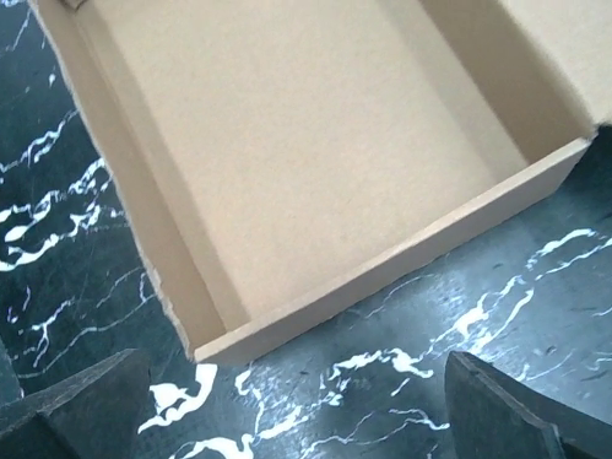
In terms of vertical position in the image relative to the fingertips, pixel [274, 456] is further down.
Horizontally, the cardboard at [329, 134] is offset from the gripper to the right.
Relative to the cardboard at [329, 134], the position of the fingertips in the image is lower.
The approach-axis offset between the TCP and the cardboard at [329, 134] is 17.1 cm.
